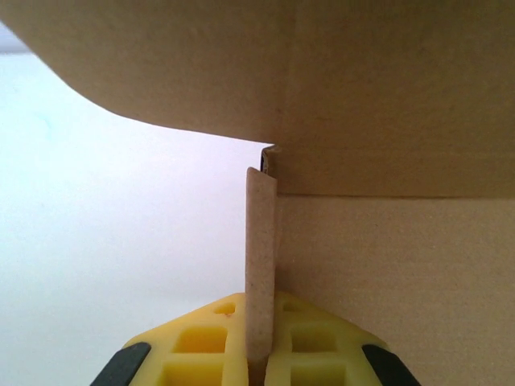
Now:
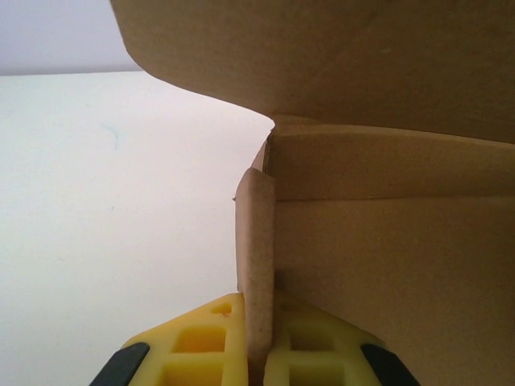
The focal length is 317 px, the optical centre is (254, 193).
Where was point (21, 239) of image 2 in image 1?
out of view
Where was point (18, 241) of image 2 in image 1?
out of view
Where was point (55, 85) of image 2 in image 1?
out of view
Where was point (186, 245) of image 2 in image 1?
[120, 244]
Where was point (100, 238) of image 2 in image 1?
[26, 239]
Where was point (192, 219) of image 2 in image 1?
[128, 214]
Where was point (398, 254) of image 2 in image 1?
[303, 264]
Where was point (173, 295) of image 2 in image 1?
[104, 298]
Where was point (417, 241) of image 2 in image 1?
[324, 249]
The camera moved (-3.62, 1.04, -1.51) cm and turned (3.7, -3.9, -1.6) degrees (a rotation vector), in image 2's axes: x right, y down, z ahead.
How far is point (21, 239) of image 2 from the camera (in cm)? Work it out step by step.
Same point in image 1: out of view, so can't triangulate
Estimated depth ≈ 31.5 cm
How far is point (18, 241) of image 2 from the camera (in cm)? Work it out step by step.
Same point in image 1: out of view, so can't triangulate
Estimated depth ≈ 31.3 cm
